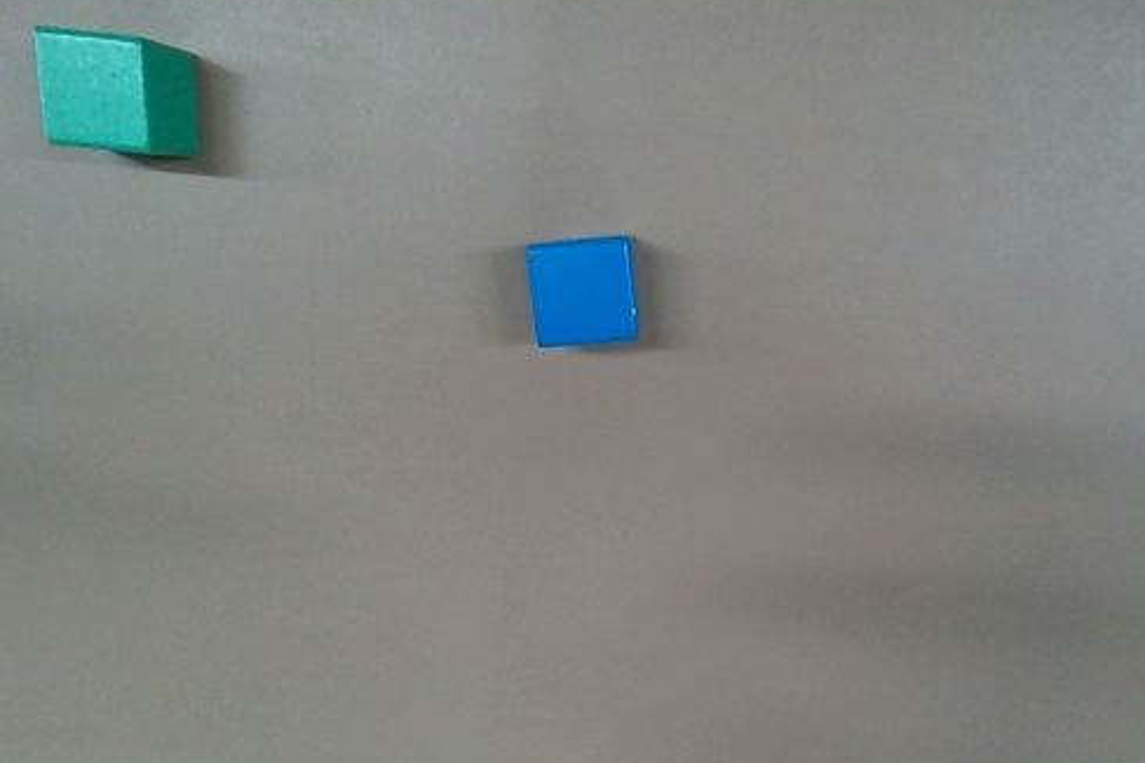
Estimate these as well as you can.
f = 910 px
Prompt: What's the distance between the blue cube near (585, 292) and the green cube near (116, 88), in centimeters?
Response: Roughly 23.1 cm.

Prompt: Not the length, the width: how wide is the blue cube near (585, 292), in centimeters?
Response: Probably around 5.2 cm.

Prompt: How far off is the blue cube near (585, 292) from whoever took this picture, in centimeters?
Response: 44.0 cm, roughly.

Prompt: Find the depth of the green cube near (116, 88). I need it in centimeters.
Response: The camera is 40.9 cm from the green cube near (116, 88).

